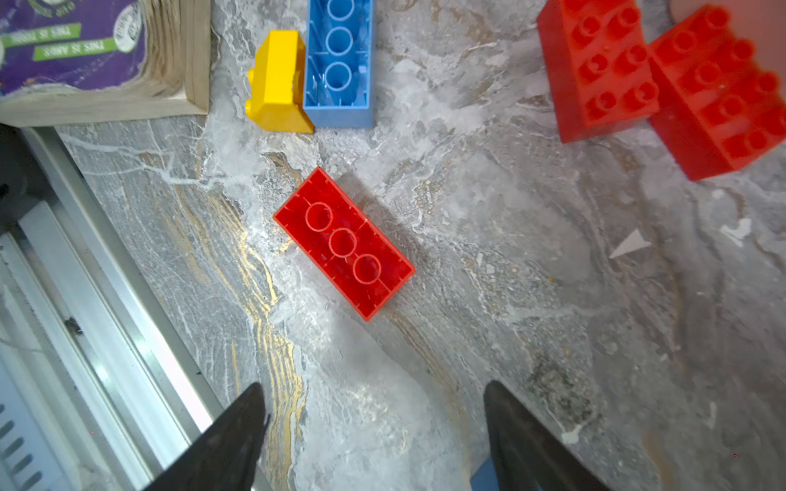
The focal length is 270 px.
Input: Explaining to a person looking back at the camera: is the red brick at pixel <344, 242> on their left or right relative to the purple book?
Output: left
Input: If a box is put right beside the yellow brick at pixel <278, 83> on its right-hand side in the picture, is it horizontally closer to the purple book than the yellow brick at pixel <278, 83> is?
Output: no
